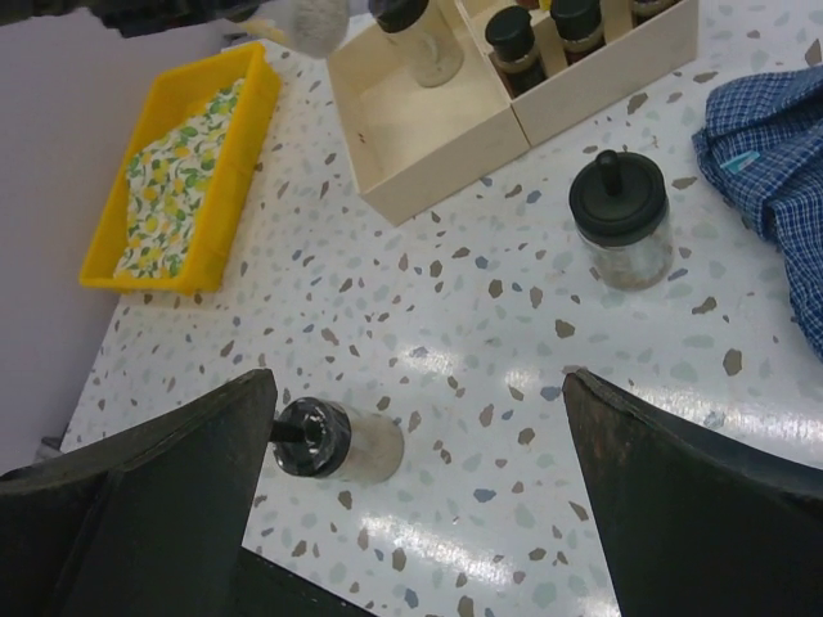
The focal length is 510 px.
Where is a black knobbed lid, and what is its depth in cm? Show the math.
Pixel: (619, 199)
Opposite edges: (570, 198), (666, 198)
Size in the image = 666 - 570 = 96 px
Physical size ≈ 6.2 cm
Depth = focal length * physical size / size in the image = 510 * 6.2 / 96 = 32.9 cm
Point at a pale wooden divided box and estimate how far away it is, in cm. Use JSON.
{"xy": [641, 54], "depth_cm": 44.1}
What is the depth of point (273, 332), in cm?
60.0
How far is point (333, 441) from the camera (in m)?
0.383
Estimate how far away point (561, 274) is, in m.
0.457
